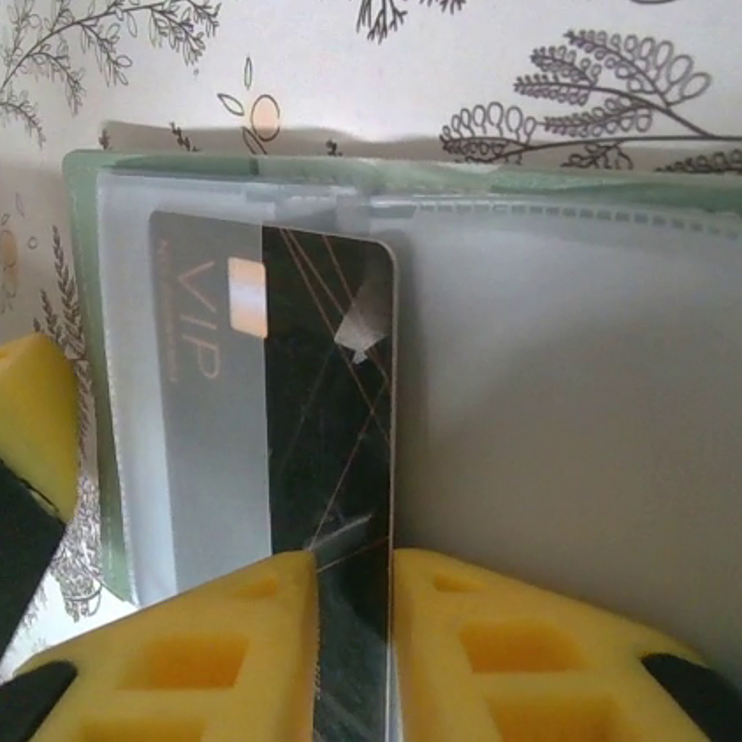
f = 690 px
If the robot picked up the black credit card near <289, 426>, which horizontal direction would it need to carry it to reach the card holder near <482, 180>?
Answer:
right
Determine whether the black credit card near <289, 426> is down or up from the card holder near <482, 180> in the image.
Answer:
down
